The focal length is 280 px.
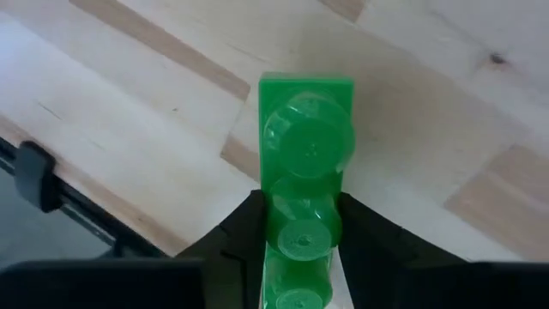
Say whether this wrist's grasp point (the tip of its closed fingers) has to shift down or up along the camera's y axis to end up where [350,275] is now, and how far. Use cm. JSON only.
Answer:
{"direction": "down", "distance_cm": 1.9}

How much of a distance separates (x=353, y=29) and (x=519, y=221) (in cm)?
10.2

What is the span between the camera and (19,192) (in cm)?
22.1

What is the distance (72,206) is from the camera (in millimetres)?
215

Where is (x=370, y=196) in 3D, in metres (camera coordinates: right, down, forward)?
(0.045, 0.019, 0.129)

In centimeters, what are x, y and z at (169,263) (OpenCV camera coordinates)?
(-1.3, 1.4, 3.5)

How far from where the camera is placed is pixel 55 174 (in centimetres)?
20.6

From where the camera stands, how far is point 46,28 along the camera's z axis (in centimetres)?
15.5

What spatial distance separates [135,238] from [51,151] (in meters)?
0.09

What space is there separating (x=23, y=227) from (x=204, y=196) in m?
0.21

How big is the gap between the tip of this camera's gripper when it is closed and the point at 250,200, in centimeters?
2.3

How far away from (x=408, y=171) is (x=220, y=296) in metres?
0.10

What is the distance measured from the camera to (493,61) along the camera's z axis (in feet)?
0.31

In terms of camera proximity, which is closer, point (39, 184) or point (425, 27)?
point (425, 27)

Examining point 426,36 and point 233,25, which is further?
point 233,25

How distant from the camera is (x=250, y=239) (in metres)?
0.07

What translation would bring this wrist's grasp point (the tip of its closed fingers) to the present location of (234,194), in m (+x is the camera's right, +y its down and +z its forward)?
(-0.033, 0.003, 0.047)

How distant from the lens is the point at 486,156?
0.350 feet

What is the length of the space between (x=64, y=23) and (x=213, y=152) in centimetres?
10.7

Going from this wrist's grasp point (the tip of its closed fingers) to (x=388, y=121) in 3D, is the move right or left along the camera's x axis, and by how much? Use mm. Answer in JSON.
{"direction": "right", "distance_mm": 36}

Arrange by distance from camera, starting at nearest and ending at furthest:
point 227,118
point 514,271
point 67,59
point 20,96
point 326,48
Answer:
1. point 514,271
2. point 326,48
3. point 227,118
4. point 67,59
5. point 20,96

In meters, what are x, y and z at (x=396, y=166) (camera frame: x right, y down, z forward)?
(0.053, 0.005, 0.120)

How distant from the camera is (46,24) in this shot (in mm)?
154

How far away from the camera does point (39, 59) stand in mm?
166

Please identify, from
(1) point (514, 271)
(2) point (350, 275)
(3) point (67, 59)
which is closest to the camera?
(1) point (514, 271)

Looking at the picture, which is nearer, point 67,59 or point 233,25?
point 233,25

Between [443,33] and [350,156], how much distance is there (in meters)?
0.06
